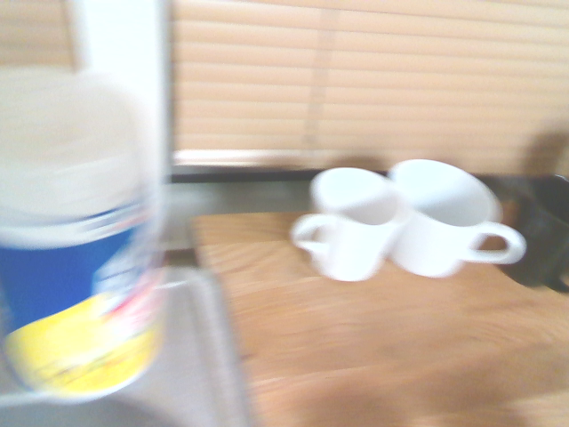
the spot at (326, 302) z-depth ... 0.48 meters
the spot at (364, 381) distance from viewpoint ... 0.43 meters
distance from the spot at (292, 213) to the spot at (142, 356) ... 0.23 meters
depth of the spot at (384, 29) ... 0.54 meters
